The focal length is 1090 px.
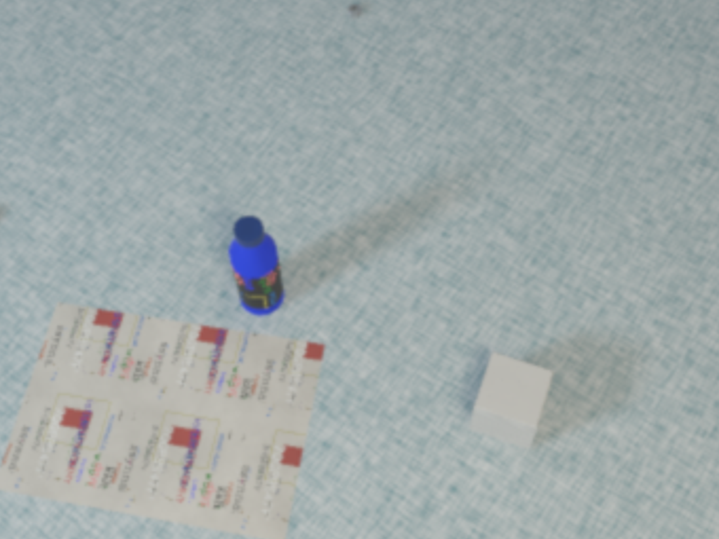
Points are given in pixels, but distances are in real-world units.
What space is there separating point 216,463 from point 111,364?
16.0cm

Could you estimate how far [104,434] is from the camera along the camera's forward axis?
1098 mm

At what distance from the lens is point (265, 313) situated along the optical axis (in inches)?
45.55

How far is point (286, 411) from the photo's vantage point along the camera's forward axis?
110.8cm

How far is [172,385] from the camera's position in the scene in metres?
1.12

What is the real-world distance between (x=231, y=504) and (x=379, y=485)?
145 millimetres

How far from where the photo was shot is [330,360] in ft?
3.72

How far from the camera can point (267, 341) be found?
1.15 m

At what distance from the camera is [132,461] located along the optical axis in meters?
1.08

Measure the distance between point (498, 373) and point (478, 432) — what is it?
0.07m

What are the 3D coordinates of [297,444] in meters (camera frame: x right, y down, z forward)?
(-0.063, 0.175, 1.090)

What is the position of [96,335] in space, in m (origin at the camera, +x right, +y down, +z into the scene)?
(-0.282, 0.070, 1.151)

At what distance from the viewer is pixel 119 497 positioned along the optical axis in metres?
1.07
